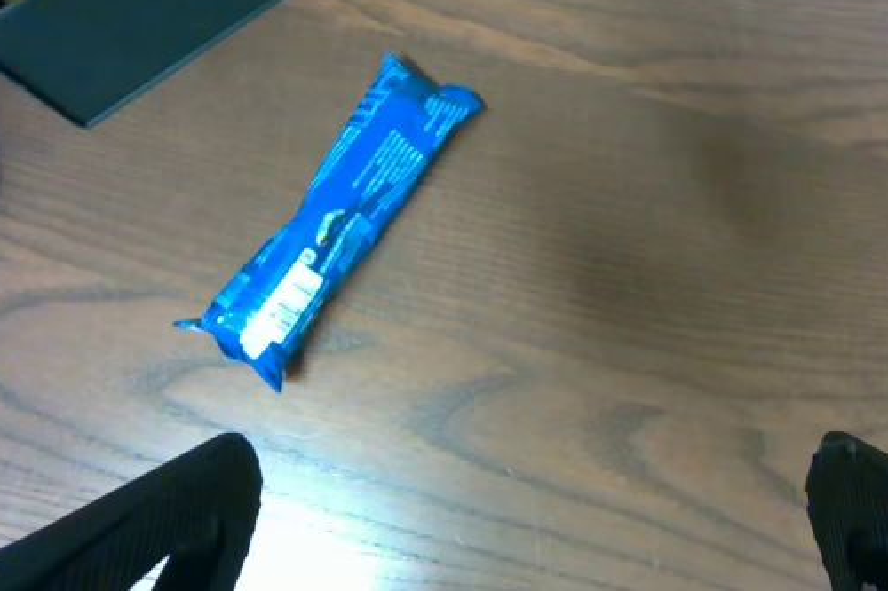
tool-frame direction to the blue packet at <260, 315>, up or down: Down.
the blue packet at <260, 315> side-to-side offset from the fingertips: Left 4.9 in.
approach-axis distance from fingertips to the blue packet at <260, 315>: 6.3 in.
